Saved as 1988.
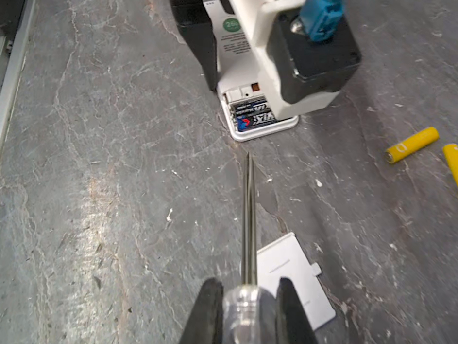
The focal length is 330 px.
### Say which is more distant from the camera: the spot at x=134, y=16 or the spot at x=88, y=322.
spot at x=134, y=16

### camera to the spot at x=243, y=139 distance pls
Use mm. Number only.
243

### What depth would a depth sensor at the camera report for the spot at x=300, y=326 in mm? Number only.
76

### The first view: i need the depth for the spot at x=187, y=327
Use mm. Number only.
80

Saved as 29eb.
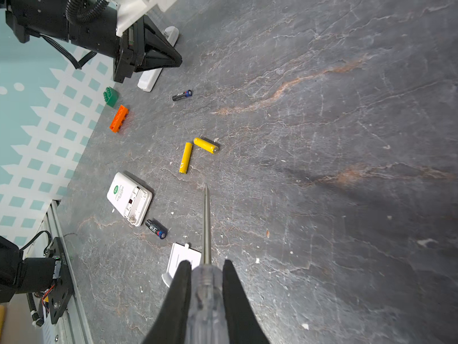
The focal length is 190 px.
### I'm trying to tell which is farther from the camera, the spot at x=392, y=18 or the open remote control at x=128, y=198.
open remote control at x=128, y=198

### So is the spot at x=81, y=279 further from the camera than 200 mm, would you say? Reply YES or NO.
YES

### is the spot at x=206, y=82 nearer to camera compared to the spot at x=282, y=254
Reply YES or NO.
NO

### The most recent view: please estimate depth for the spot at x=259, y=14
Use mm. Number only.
285

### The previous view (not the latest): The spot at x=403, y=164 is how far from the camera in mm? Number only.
233

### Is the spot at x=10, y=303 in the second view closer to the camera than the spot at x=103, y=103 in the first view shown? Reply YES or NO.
NO

